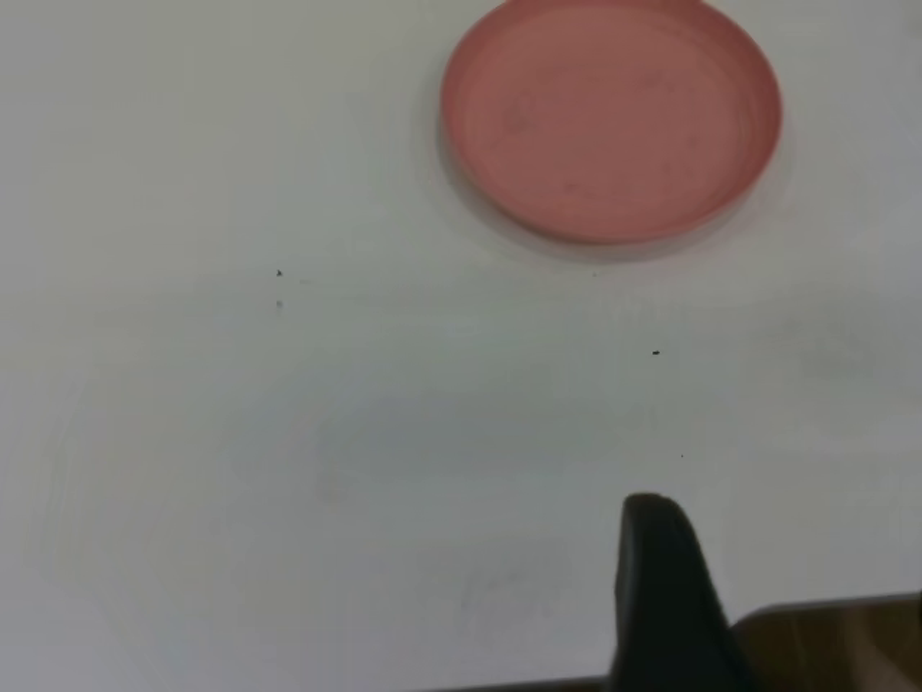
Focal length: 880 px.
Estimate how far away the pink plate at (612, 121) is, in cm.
51.7
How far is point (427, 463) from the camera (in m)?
0.448
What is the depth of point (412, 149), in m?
0.532
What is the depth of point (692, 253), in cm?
49.8
